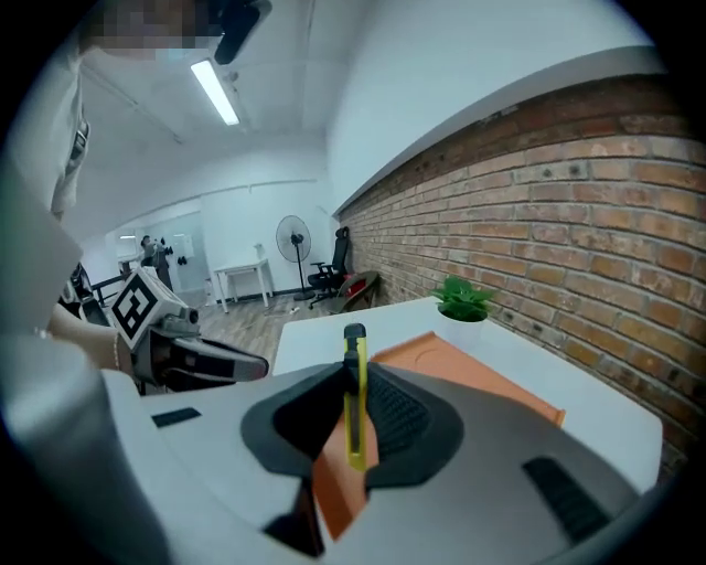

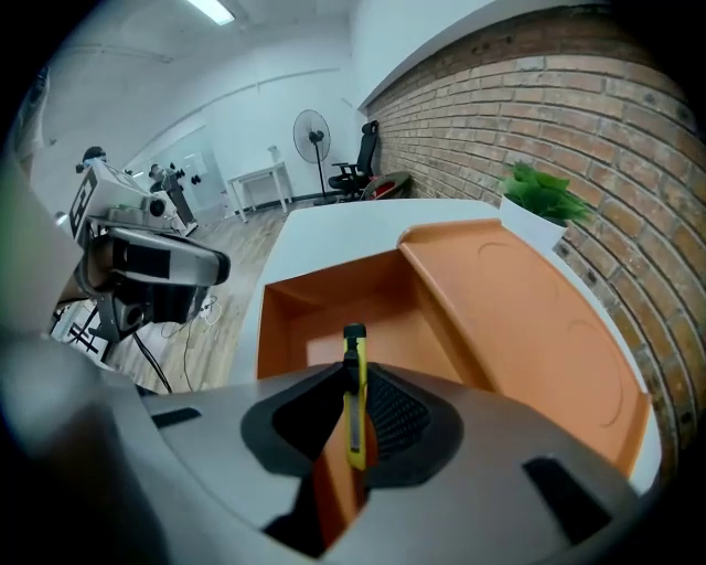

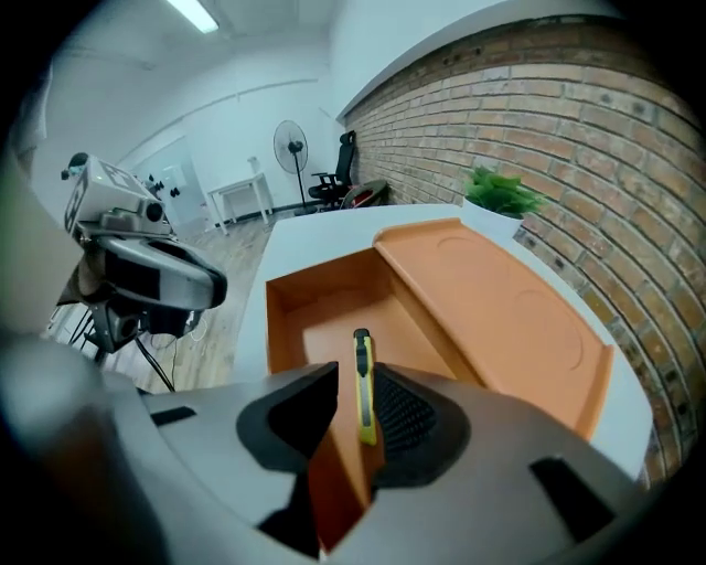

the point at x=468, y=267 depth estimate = 0.14 meters
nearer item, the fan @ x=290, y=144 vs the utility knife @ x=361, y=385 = the utility knife
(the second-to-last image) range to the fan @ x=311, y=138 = 1.96 meters
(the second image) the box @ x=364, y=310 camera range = 0.17 meters
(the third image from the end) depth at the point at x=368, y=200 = 1.57 meters
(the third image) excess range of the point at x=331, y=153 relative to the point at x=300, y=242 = 2.02 meters
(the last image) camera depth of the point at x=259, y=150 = 2.04 meters
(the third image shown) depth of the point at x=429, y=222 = 0.19 meters
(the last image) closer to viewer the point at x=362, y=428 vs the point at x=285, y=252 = the point at x=362, y=428
